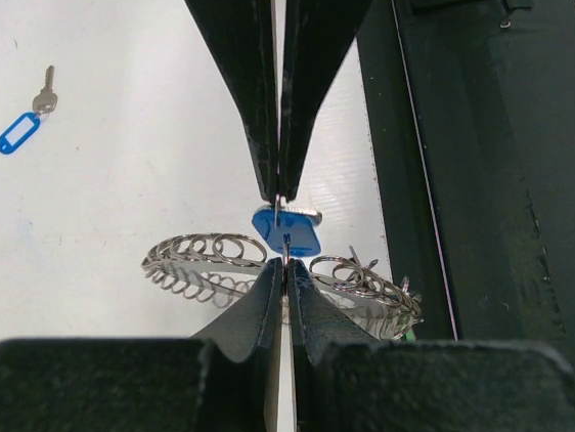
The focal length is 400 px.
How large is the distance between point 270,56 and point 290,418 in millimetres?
71

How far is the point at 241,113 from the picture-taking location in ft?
0.332

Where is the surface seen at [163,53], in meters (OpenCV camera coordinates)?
(-0.116, -0.151, 0.376)

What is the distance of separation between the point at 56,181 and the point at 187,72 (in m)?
0.153

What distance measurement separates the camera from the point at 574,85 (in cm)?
28.7

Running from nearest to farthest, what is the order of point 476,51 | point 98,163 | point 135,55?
point 476,51
point 98,163
point 135,55

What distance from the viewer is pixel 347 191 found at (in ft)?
0.991

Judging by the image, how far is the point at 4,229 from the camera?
1.158ft

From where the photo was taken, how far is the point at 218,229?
1.026 feet

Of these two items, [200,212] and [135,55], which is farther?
[135,55]

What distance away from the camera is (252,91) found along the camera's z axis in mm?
95

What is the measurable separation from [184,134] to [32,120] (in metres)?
0.163

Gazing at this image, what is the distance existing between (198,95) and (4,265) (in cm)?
22.2

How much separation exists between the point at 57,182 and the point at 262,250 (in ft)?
0.668

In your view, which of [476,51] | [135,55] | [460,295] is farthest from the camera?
[135,55]

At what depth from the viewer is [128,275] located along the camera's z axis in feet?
1.038

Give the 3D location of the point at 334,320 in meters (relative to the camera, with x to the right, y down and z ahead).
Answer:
(0.010, 0.023, 0.088)

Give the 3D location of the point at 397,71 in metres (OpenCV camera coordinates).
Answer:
(0.090, -0.118, 0.328)

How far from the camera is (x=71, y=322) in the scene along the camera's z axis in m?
0.314

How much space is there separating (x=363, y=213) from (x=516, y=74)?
155 millimetres

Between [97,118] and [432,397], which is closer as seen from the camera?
[432,397]

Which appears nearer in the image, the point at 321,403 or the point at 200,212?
the point at 321,403

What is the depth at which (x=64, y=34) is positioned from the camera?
1.343ft
